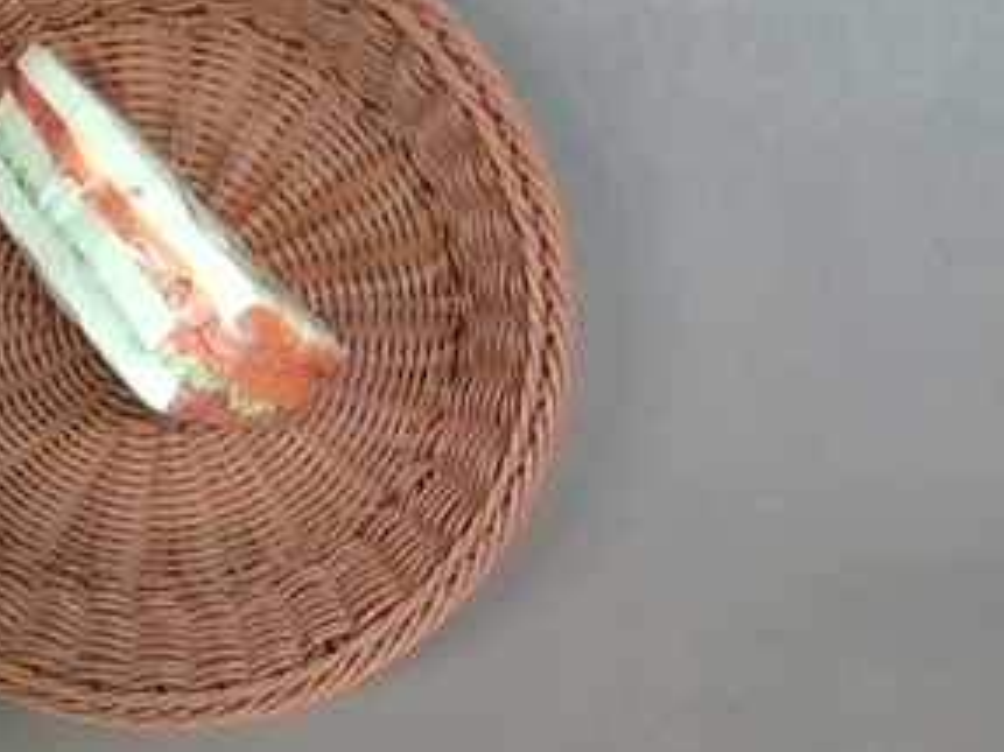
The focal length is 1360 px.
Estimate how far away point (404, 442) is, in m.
0.528
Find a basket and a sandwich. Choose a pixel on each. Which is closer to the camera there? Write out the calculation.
Basket: pixel (155, 582), depth ≈ 54.1 cm
Sandwich: pixel (152, 232), depth ≈ 41.9 cm
Compare the depths: 41.9 < 54.1
Answer: sandwich
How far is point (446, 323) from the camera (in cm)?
51.6
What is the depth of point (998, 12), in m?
0.505
